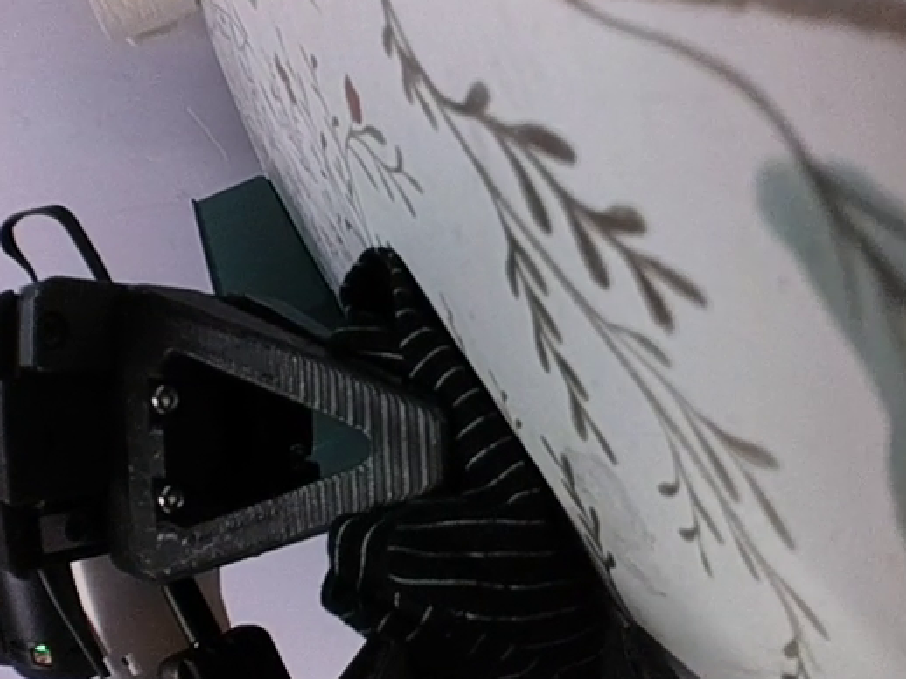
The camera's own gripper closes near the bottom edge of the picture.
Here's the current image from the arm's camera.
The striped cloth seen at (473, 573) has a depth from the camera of 89 mm.
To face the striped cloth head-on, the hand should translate 6 mm to the left and 17 mm up.
